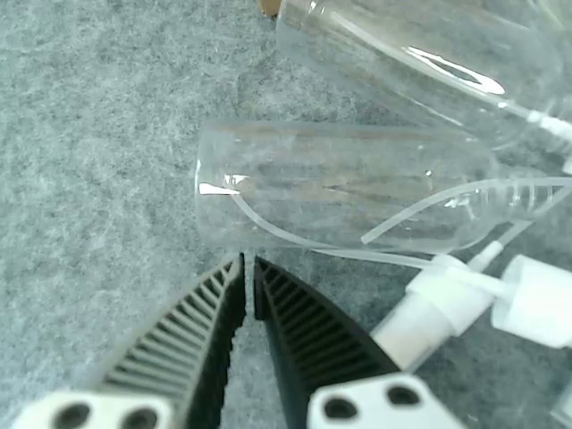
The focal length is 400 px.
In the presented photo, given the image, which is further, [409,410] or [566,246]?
[566,246]

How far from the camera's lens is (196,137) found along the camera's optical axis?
16.9 cm

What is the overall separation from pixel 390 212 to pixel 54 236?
138 millimetres

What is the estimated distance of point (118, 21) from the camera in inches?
7.29

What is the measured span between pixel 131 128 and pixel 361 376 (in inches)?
5.56

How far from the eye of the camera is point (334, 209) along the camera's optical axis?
0.15 metres

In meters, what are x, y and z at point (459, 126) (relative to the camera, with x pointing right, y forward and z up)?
(0.065, 0.151, 0.034)

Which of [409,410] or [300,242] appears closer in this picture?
[409,410]

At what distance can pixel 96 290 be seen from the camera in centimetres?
16.5

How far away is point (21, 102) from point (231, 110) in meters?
0.10

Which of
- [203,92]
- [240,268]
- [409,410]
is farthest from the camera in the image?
[203,92]

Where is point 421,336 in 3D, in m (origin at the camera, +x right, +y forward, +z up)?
(0.045, 0.134, -0.039)

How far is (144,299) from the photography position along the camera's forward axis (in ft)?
0.53

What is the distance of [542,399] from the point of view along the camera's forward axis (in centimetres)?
14.0

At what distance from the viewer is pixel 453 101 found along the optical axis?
5.89 inches

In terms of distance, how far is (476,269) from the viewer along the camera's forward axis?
0.14 meters

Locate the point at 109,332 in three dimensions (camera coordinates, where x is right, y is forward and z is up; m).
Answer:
(-0.070, 0.161, -0.045)

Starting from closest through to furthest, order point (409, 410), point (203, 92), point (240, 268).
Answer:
point (409, 410) < point (240, 268) < point (203, 92)

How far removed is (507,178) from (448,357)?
0.07 m

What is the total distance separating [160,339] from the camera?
0.311ft

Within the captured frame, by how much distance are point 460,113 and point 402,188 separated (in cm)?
3.6

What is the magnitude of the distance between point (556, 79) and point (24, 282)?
0.729ft
